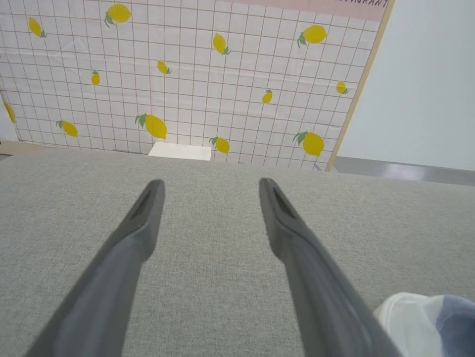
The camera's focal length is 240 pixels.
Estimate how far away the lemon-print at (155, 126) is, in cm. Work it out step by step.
Actual size ~ 12.0 cm
Endpoints: (140, 115), (166, 134)
Size in the image = sqrt((166 - 140)**2 + (134 - 115)**2) = 32 px
Depth = focal length * actual size / size in the image = 240 * 12.0 / 32 = 90.0 cm
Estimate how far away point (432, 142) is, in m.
1.03
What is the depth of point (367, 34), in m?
0.71
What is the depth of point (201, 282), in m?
0.21
